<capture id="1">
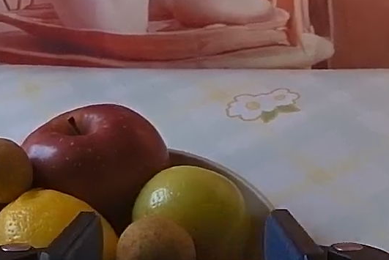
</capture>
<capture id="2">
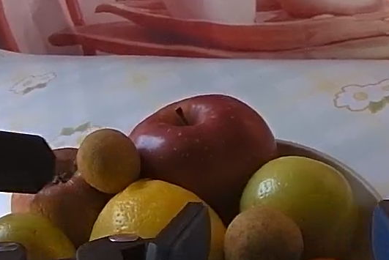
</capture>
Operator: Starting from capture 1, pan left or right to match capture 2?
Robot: left
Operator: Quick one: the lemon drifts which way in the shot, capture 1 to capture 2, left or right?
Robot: right
